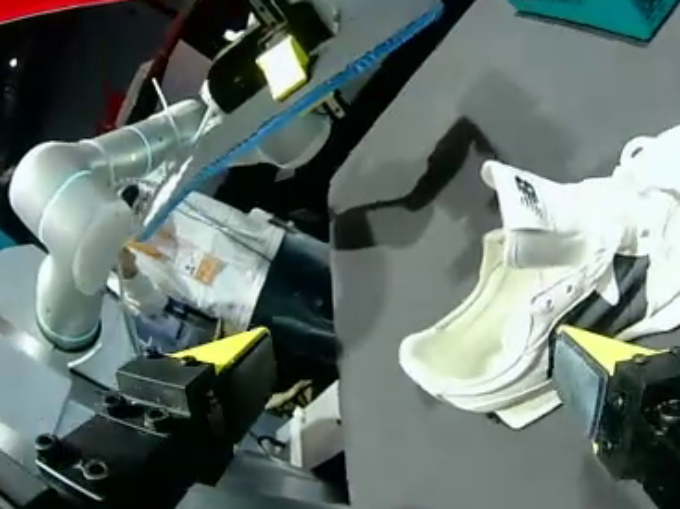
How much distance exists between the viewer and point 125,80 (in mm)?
5039

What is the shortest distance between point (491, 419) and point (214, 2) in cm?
275.2

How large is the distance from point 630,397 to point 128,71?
21.533ft

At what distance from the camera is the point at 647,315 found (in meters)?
0.198

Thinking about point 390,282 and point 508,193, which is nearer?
point 508,193

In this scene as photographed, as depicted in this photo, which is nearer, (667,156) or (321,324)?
(667,156)

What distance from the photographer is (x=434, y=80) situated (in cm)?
77.0

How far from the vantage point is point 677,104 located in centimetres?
24.0

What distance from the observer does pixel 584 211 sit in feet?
0.621

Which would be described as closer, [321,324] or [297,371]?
[321,324]

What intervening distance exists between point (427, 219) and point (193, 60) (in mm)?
2509

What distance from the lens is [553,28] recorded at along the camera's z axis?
45.9cm

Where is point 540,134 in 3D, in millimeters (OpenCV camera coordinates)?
(237, -141, 409)

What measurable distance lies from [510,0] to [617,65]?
12.86 inches

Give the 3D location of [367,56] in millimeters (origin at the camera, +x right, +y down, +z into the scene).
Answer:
(10, -90, 164)

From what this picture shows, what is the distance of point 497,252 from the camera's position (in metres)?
0.251

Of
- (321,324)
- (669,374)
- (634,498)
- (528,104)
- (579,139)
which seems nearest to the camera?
(669,374)

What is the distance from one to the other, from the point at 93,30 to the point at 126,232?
644.1cm

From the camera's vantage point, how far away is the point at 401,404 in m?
0.434

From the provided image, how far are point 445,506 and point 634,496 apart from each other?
0.181 metres

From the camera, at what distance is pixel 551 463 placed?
0.243m

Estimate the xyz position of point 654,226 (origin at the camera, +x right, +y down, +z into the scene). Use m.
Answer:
(0.189, -0.010, 0.183)

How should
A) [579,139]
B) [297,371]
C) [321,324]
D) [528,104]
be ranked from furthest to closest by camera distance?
1. [297,371]
2. [321,324]
3. [528,104]
4. [579,139]
